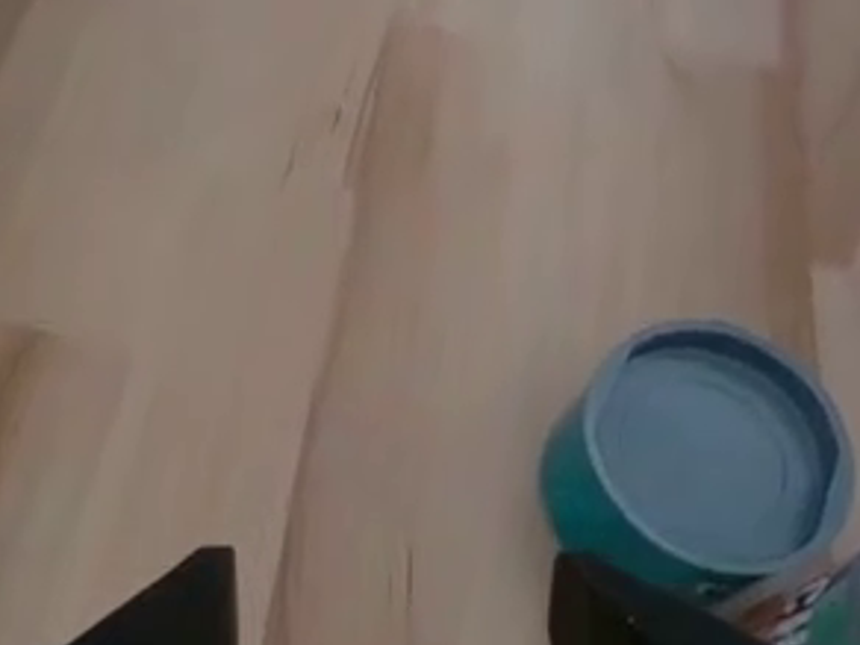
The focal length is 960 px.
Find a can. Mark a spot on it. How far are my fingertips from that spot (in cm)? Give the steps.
Where the fingertips would meet: pixel (413, 607), depth ≈ 11.0 cm
Can: pixel (693, 457), depth ≈ 22.7 cm
Forward = object depth − fingertip depth = 22.7 − 11.0 = 11.7 cm
Right of the fingertips ≈ 7.8 cm
Down from the fingertips ≈ -1.5 cm
Distance = √(forward² + right² + down²) = √(11.7² + 7.8² + (-1.5)²) = 14.1 cm
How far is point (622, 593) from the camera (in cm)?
9.3
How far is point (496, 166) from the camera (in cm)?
29.2
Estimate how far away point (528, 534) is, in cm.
24.3
